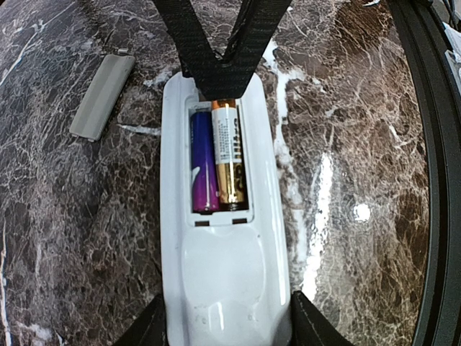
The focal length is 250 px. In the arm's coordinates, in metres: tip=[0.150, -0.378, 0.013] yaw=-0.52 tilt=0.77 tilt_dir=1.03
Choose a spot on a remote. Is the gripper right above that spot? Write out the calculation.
Remote: at (224, 274)
Where the gripper would land: (230, 305)
Error right in the picture ≈ -0.003 m
Error up in the picture ≈ 0.015 m
Picture right, in the arm's axes = (cos(yaw), sin(yaw)) = (cos(-0.52), sin(-0.52)) = (0.868, -0.497)
Picture up, in the arm's axes = (-sin(yaw), cos(yaw)) = (0.497, 0.868)
Move = error right · picture right + error up · picture up = -0.003 · (0.868, -0.497) + 0.015 · (0.497, 0.868) = (0.005, 0.015) m
Goal = tip + move = (0.150, -0.378) + (0.005, 0.015) = (0.155, -0.363) m
Length of the move = √(0.005² + 0.015²) = 0.016 m
Lined up (within 0.02 m)? 0.016 < 0.02, so yes
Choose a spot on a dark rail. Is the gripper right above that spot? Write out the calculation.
Dark rail: at (431, 180)
Where the gripper would land: (230, 305)
Error right in the picture ≈ 0.122 m
Error up in the picture ≈ 0.053 m
Picture right, in the arm's axes = (cos(yaw), sin(yaw)) = (cos(-0.52), sin(-0.52)) = (0.868, -0.497)
Picture up, in the arm's axes = (-sin(yaw), cos(yaw)) = (0.497, 0.868)
Move = error right · picture right + error up · picture up = 0.122 · (0.868, -0.497) + 0.053 · (0.497, 0.868) = (0.132, -0.015) m
Goal = tip + move = (0.150, -0.378) + (0.132, -0.015) = (0.282, -0.393) m
Length of the move = √(0.132² + (-0.015)²) = 0.133 m
Lined up (within 0.02 m)? 0.133 ≥ 0.02, so no
